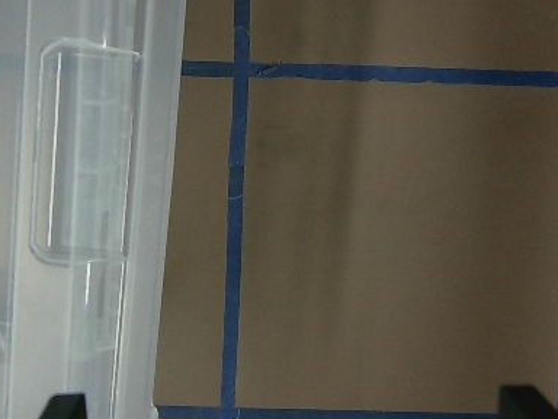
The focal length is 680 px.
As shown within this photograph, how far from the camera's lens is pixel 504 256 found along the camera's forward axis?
476 millimetres

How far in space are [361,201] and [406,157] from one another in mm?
42

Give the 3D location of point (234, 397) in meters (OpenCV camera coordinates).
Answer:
(-0.031, 0.132, 0.484)

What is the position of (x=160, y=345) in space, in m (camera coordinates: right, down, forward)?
(-0.082, 0.094, 0.471)

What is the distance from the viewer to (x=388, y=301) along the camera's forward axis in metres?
0.48

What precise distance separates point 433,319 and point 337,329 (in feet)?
0.22

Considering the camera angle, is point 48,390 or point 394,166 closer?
point 48,390

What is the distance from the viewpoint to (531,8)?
1.439 ft

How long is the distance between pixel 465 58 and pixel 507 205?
0.10m

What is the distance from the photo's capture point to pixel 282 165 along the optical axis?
17.68 inches

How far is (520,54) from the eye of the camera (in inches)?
17.53

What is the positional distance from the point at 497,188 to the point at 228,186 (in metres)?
0.18

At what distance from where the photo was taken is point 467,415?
501 millimetres

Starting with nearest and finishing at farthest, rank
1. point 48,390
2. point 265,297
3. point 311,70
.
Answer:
point 48,390
point 311,70
point 265,297

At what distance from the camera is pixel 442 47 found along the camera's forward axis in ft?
1.44

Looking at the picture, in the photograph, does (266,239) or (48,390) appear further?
(266,239)

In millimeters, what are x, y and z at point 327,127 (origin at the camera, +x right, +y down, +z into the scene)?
(32, -54, 446)

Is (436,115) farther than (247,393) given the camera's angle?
No

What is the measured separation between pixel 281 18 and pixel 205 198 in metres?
0.13

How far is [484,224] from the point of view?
0.47m

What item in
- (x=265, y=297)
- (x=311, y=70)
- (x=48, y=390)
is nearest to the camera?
(x=48, y=390)

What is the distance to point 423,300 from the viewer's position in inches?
18.83

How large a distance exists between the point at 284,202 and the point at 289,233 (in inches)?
0.85
